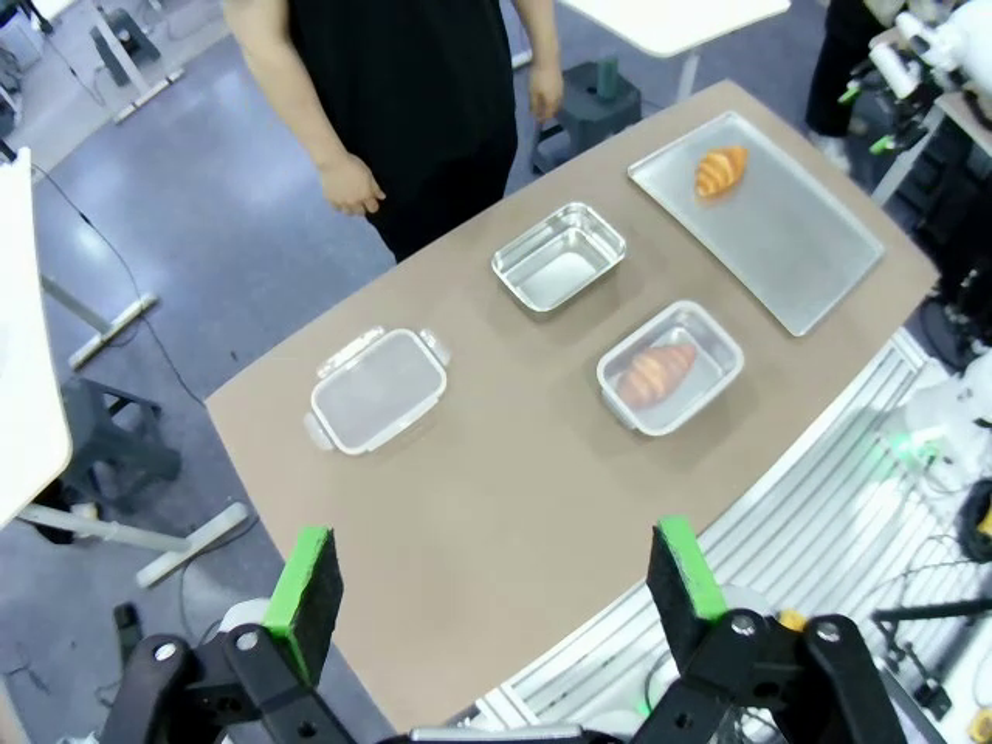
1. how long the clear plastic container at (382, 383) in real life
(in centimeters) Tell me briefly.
It's 23 cm long.
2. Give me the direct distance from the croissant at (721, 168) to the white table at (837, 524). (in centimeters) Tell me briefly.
Roughly 64 cm in a straight line.
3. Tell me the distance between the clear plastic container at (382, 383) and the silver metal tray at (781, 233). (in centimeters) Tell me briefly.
About 71 cm, straight-line.
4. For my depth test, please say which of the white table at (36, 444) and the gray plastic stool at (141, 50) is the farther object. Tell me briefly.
The gray plastic stool, I'd say.
